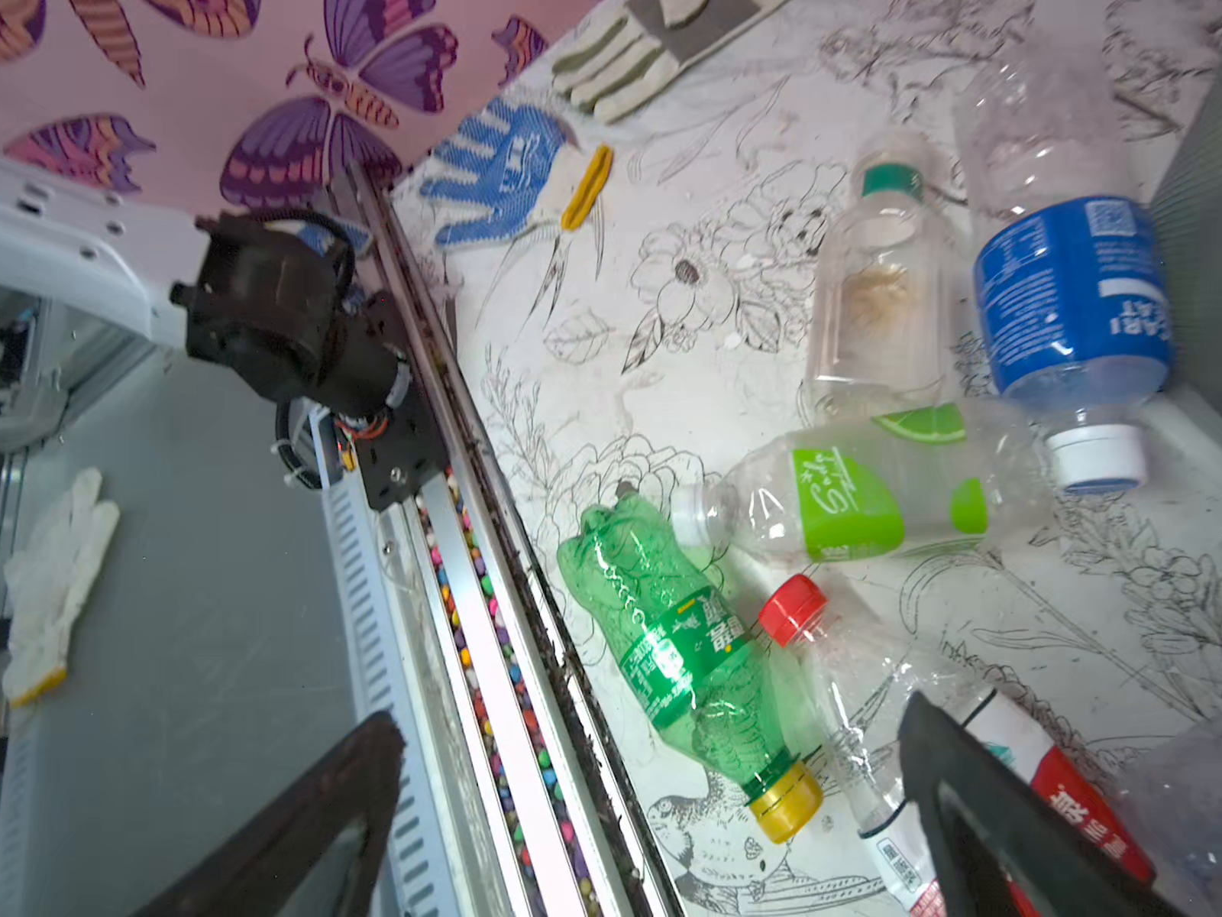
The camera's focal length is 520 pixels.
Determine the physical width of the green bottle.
approx. 6 centimetres
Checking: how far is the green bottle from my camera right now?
approx. 23 centimetres
